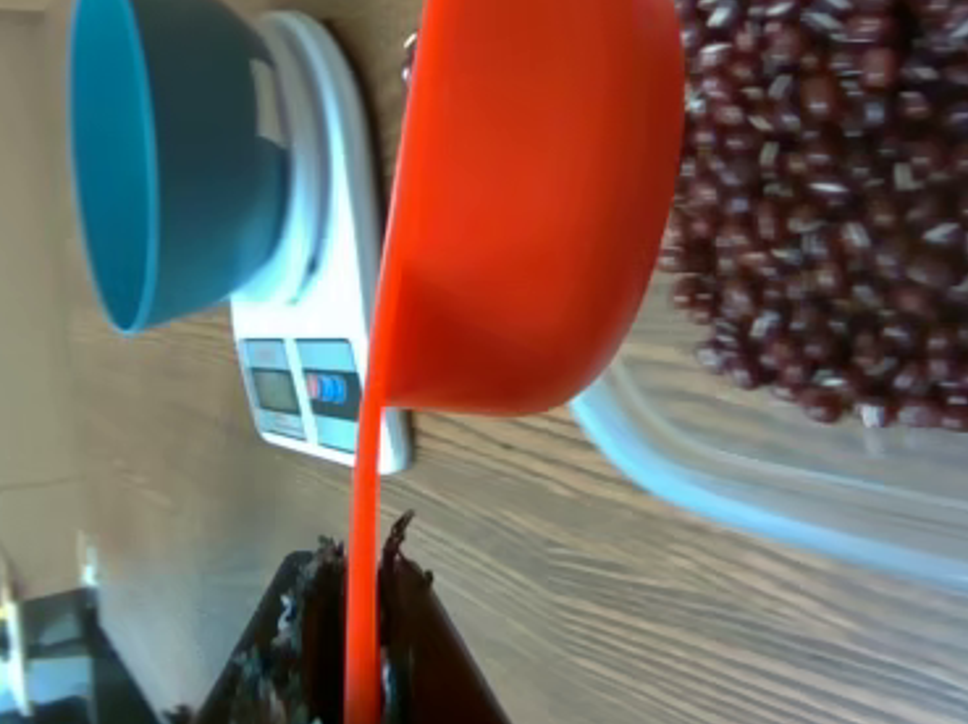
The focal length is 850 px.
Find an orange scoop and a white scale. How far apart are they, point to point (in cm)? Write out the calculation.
Orange scoop: at (546, 80), depth ≈ 9.6 cm
White scale: at (302, 305), depth ≈ 40.7 cm
Gap across the image ≈ 6.2 cm
Depth gap = 40.7 − 9.6 = 31.1 cm
Total distance = √(gap across the image² + depth gap²) = √(6.2² + 31.1²) = 31.7 cm
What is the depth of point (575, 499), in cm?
28.4
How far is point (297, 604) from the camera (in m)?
0.077
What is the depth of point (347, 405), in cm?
38.6
